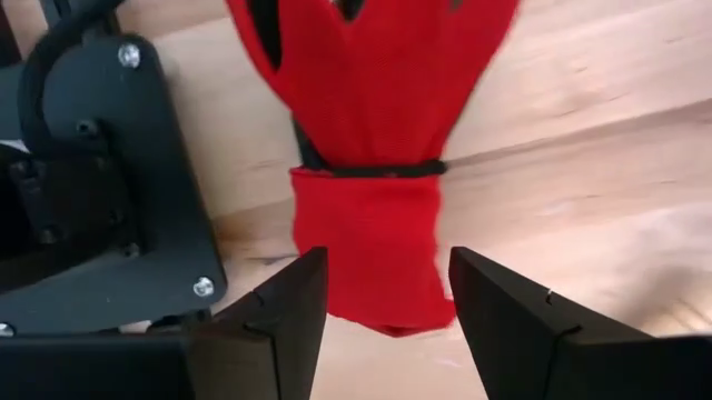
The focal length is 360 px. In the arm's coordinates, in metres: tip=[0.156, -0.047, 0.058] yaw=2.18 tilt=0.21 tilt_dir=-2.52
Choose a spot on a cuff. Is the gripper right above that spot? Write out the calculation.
Cuff: at (367, 261)
Spot straight below the gripper: (383, 233)
Gap right in the image: about -0.007 m
Gap up in the image: about -0.013 m
Image right, in the arm's axes = (cos(yaw), sin(yaw)) = (cos(2.18), sin(2.18)) = (-0.572, 0.820)
Image up, in the arm's axes = (-sin(yaw), cos(yaw)) = (-0.820, -0.572)
Move = gap right * image right + gap up * image up = -0.007 * (-0.572, 0.820) + (-0.013) * (-0.820, -0.572) = (0.015, 0.002) m
Goal = tip + move = (0.156, -0.047) + (0.015, 0.002) = (0.171, -0.045) m
Distance to move = sqrt(0.015^2 + 0.002^2) = 0.015 m
Lined up (within 0.02 m)? 0.015 < 0.02, so yes
